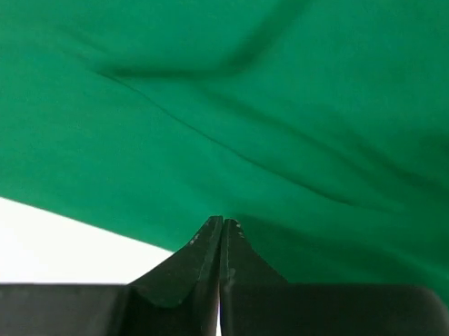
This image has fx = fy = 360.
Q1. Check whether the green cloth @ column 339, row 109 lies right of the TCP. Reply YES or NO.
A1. YES.

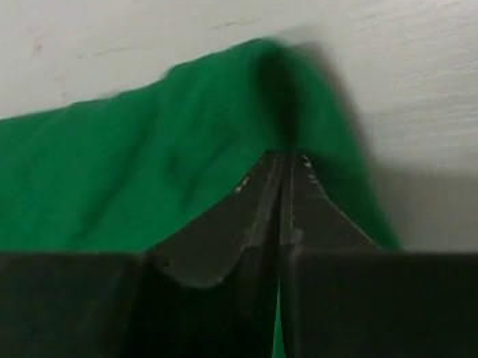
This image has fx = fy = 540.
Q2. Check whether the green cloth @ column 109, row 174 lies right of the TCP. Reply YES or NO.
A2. NO.

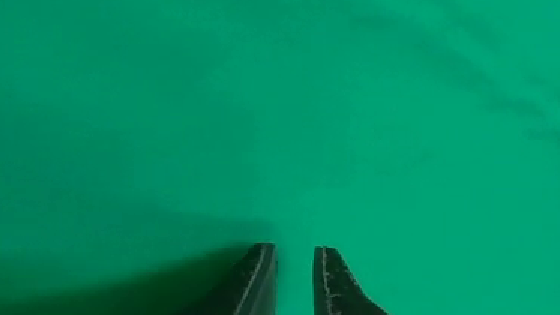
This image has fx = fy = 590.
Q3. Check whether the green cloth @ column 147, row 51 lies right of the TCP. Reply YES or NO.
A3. NO.

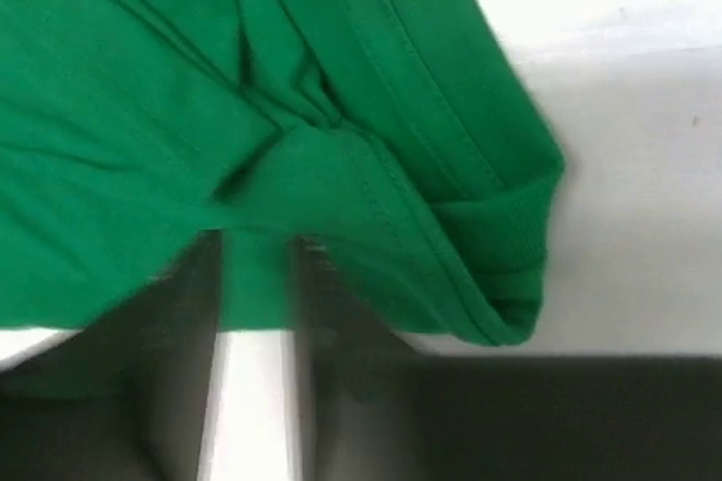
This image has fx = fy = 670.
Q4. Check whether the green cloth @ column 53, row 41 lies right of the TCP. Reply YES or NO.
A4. NO.

